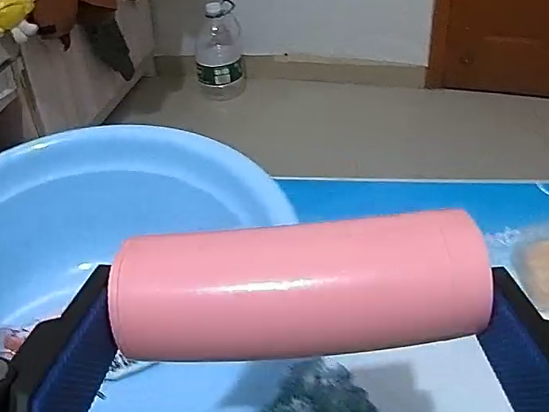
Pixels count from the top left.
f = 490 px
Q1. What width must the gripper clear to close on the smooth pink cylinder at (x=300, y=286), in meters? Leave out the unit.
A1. 0.029

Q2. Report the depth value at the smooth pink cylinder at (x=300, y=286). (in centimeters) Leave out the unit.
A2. 9.6

